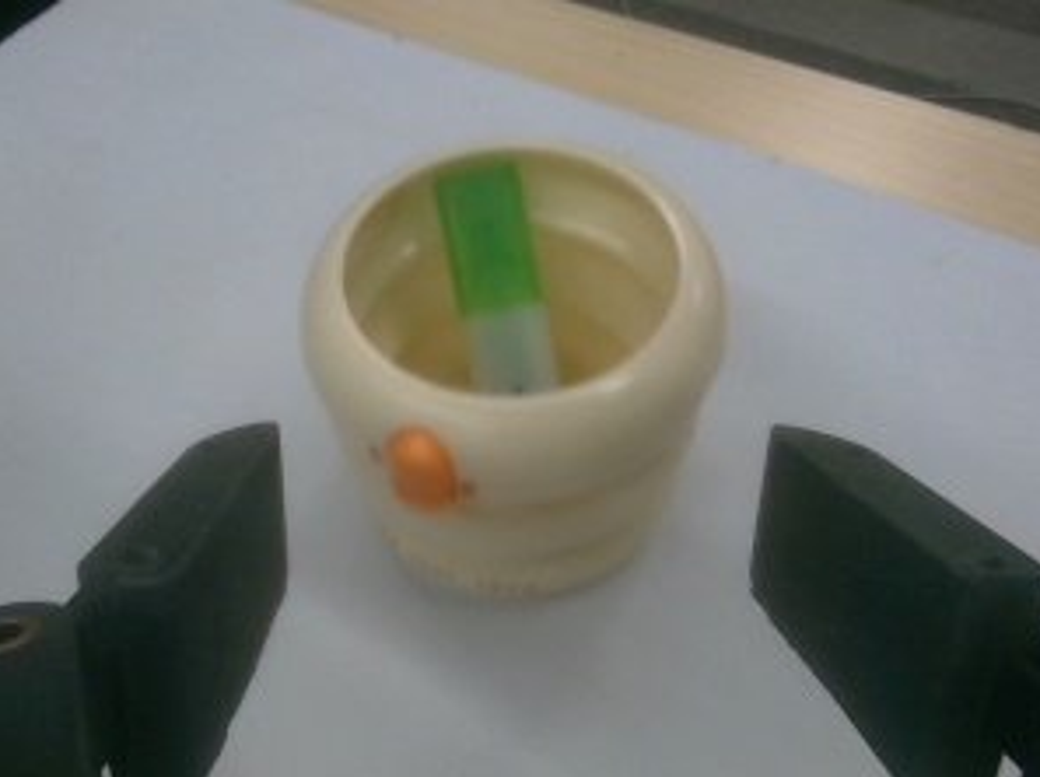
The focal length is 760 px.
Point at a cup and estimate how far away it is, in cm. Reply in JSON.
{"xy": [558, 477], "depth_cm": 16.6}
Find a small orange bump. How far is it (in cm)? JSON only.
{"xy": [418, 467], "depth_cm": 16.2}
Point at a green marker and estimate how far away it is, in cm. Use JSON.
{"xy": [491, 274], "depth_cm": 18.9}
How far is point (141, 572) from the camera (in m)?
0.066
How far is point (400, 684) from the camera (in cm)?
22.7
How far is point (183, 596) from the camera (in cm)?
6.7
